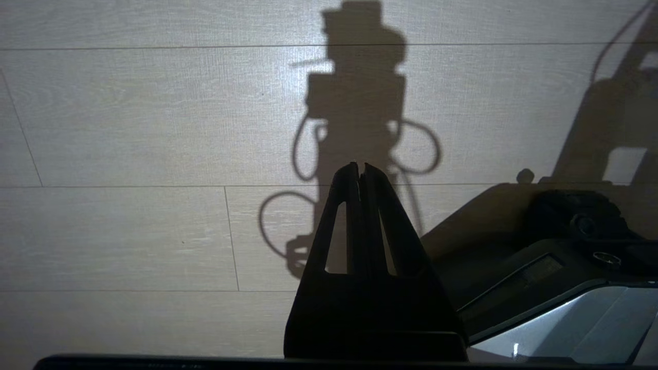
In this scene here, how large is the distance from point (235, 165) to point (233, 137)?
4.3cm

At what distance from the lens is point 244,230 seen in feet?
1.77

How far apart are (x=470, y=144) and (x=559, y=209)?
0.14 meters

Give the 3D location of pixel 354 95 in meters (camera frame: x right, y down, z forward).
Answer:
(0.034, -0.132, 0.462)

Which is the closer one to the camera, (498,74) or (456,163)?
(498,74)

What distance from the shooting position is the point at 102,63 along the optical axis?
44.8 cm

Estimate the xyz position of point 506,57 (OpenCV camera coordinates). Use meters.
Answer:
(0.235, -0.178, 0.442)

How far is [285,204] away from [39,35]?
39.8 centimetres

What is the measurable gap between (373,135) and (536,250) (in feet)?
0.82

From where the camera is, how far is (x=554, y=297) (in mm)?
292

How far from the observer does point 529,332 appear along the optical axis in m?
0.30

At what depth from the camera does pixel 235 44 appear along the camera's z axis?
0.44 meters

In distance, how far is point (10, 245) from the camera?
56.0 cm

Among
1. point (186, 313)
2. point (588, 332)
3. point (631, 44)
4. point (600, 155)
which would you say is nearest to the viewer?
point (588, 332)

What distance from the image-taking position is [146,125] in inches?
18.82

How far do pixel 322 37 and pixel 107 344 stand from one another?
685 millimetres

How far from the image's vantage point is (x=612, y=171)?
1.637 ft

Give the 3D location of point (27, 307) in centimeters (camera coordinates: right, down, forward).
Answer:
(-55.8, 21.6, 60.9)

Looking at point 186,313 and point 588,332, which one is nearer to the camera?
point 588,332

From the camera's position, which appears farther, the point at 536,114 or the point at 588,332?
the point at 536,114

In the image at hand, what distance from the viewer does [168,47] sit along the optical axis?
1.442ft

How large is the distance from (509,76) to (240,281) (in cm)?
52.3

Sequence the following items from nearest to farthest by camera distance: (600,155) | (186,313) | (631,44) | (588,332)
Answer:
(588,332) → (631,44) → (600,155) → (186,313)
